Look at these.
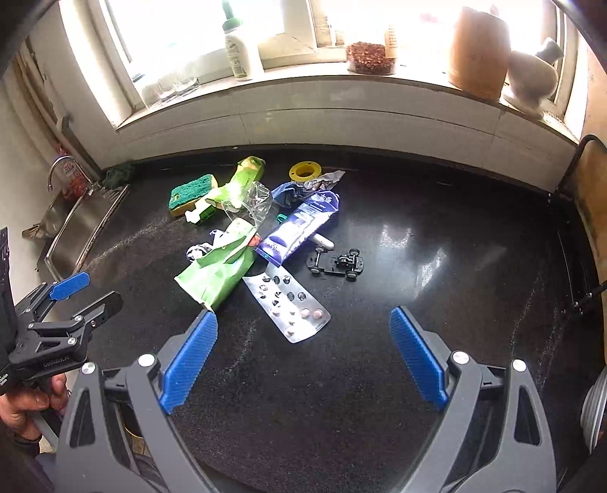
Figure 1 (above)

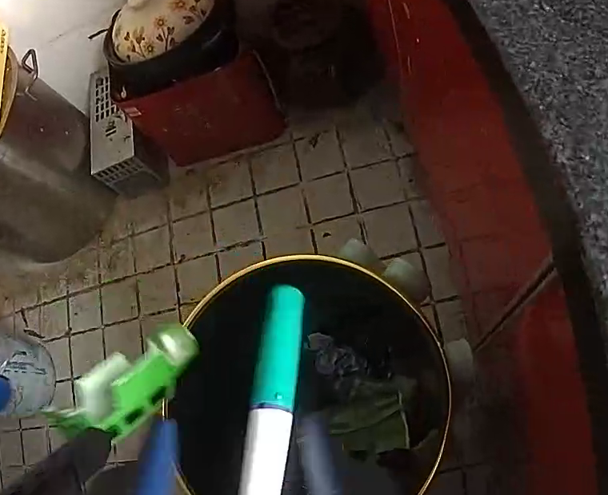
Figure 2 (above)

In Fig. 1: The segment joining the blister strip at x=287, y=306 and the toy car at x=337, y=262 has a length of 0.085 m.
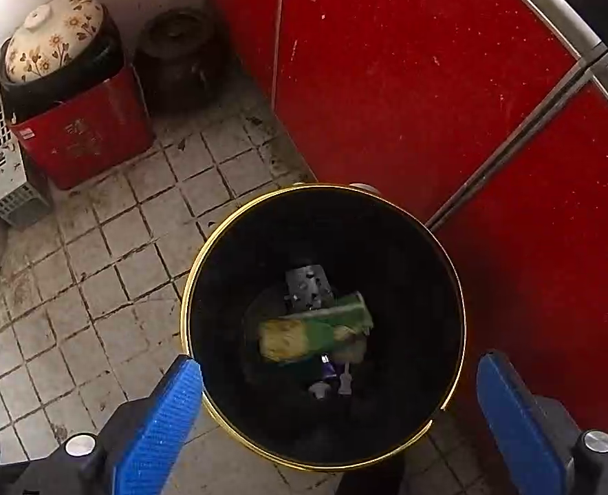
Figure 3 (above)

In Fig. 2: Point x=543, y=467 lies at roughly 0.319 m from the camera.
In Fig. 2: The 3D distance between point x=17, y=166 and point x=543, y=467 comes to 0.947 m.
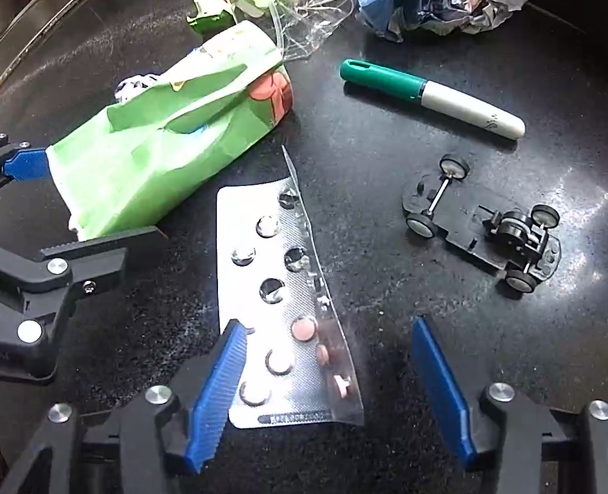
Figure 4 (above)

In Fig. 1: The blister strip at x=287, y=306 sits 0.286 m from the camera.
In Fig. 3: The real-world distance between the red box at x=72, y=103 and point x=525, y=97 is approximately 0.728 m.
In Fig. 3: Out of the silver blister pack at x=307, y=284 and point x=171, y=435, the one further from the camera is the silver blister pack at x=307, y=284.
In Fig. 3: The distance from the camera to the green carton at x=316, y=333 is 0.504 m.
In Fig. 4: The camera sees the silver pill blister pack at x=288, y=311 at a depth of 0.147 m.
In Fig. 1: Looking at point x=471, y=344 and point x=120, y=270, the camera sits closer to point x=471, y=344.
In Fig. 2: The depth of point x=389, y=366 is 0.551 m.
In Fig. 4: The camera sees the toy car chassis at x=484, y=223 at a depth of 0.134 m.
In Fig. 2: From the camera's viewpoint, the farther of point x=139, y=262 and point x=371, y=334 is point x=139, y=262.
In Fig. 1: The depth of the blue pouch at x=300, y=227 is 0.318 m.
